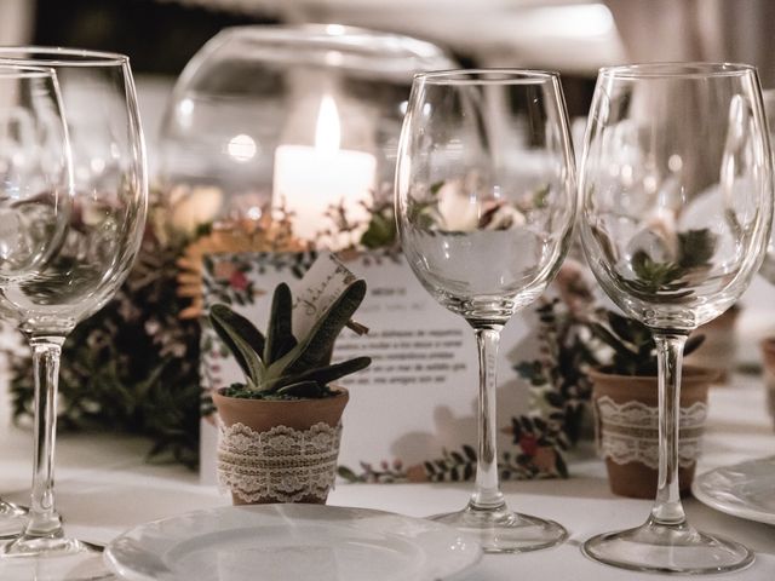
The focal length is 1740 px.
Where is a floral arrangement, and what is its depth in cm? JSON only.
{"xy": [149, 339], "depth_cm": 98.3}
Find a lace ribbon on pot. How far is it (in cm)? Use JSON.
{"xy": [279, 461], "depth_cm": 78.3}
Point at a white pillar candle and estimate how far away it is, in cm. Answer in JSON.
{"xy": [322, 177], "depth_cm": 103.6}
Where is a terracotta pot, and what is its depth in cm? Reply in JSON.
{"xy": [273, 420], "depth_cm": 78.2}
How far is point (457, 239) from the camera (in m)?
0.773
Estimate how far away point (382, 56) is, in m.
1.327
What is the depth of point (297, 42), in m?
1.323
